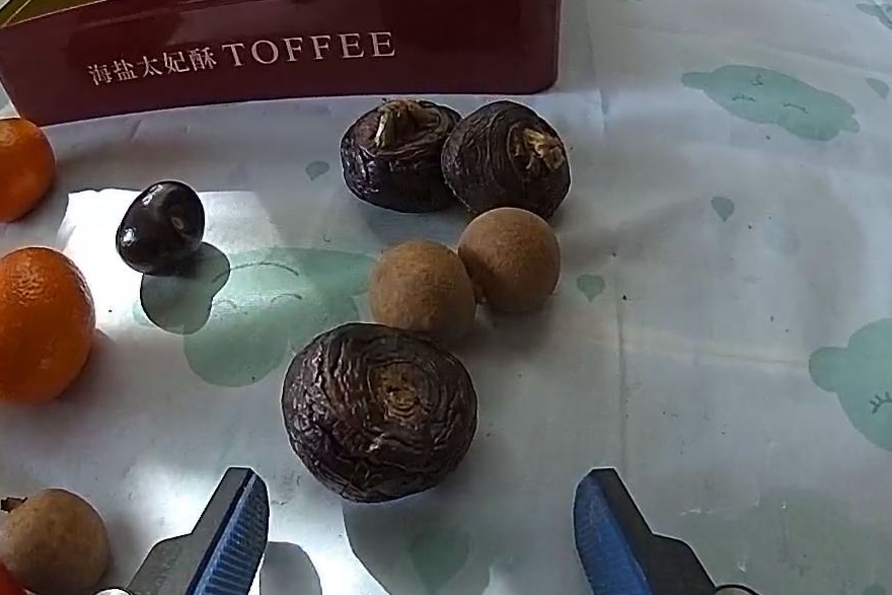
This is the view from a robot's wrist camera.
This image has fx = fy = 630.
Reading the picture like a line of English text, which of the dark cherry at column 161, row 228 or the big wrinkled dark fruit at column 381, row 411 would you reach first? -> the dark cherry
Seen from the camera, does reaching the big wrinkled dark fruit at column 381, row 411 from its left put the hand between the dark cherry at column 161, row 228 and the big wrinkled dark fruit at column 381, row 411? -> yes
